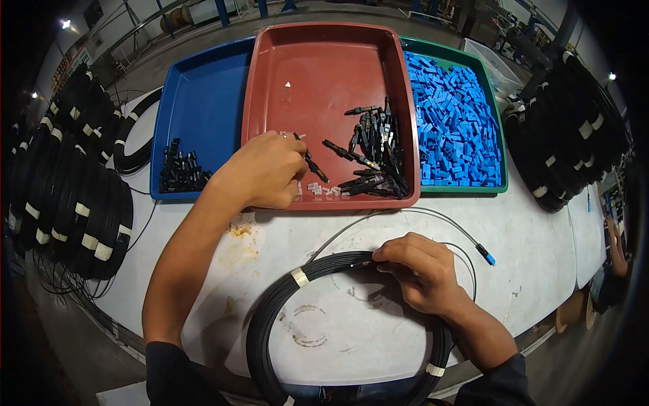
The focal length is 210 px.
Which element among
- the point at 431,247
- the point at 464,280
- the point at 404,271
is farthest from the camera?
the point at 464,280

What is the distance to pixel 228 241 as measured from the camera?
0.308m

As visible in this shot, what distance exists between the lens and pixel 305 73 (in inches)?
12.96

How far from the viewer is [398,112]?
12.51 inches

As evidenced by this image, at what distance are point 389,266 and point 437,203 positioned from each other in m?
0.173

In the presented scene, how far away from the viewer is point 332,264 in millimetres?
255

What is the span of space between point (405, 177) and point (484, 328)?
262mm

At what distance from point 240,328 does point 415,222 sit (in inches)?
12.79

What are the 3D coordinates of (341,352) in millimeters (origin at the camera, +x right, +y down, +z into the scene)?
(27, 210, 243)

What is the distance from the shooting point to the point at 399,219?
1.043 feet

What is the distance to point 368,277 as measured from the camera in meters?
0.285

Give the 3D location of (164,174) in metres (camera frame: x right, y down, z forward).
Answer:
(-0.319, -0.062, 0.328)

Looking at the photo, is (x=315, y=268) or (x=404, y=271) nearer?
(x=404, y=271)

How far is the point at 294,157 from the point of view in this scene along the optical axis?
24.4cm

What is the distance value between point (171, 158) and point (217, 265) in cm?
23.9

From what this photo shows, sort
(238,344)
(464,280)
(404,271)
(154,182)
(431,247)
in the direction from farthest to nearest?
(154,182), (464,280), (238,344), (404,271), (431,247)

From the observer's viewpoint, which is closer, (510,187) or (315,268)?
(315,268)

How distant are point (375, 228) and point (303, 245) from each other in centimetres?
11.3

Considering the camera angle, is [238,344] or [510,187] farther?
[510,187]

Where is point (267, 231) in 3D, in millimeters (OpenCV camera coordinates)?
(-86, 41, 314)

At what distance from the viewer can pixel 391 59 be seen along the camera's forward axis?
320mm

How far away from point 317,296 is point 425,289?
5.94 inches

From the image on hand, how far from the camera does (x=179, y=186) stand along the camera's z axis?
1.063 ft
